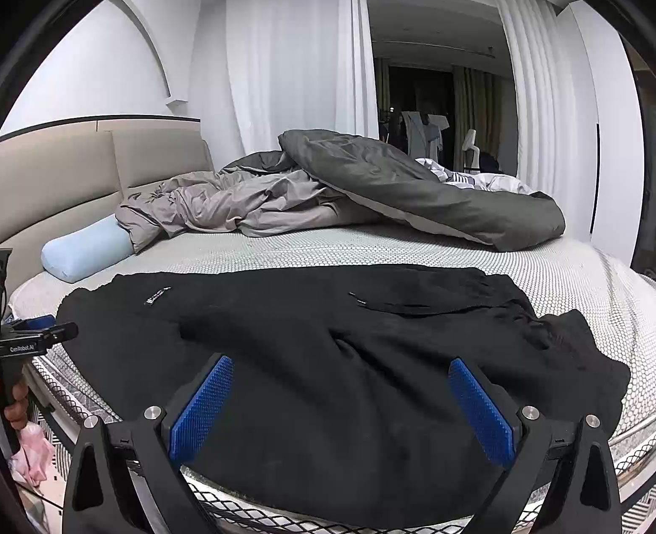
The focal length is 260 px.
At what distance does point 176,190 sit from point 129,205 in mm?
222

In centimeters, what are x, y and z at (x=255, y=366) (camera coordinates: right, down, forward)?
(-6.5, 8.7, 21.2)

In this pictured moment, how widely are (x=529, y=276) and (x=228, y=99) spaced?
7.329 feet

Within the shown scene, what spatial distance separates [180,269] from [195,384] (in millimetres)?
582

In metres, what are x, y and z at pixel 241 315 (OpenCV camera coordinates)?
(-0.088, 0.048, 0.249)

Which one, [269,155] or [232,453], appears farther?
[269,155]

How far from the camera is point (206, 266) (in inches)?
22.84

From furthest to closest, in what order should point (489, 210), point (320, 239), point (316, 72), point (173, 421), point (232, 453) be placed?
point (316, 72) → point (320, 239) → point (489, 210) → point (232, 453) → point (173, 421)

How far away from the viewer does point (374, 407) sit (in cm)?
15.5

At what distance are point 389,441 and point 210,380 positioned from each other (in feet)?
0.392

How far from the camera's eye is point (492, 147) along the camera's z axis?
3.195 m

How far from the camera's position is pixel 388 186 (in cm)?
62.9

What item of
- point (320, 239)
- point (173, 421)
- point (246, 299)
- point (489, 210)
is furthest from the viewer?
point (320, 239)

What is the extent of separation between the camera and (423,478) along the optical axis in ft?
0.361

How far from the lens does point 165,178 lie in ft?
4.494

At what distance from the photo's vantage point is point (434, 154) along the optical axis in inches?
130.50

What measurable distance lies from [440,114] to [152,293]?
4255mm

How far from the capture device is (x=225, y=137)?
179.8 centimetres

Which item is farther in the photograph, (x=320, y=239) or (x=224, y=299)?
(x=320, y=239)

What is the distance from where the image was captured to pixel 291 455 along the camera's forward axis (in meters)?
0.137

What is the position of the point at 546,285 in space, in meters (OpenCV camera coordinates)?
(0.400, 0.026, 0.351)

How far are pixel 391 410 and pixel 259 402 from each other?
102 mm
